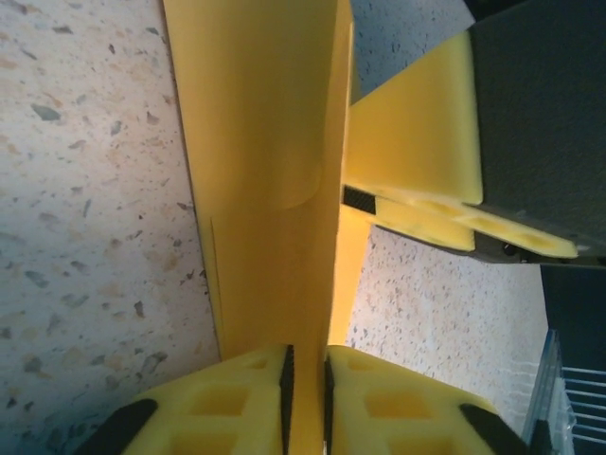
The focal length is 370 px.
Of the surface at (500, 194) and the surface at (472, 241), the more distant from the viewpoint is the surface at (472, 241).
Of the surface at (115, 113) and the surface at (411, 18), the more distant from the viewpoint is the surface at (411, 18).
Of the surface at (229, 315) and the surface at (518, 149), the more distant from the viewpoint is the surface at (229, 315).
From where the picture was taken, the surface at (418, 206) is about 96 mm away.
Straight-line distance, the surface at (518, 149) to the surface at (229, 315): 75 mm.
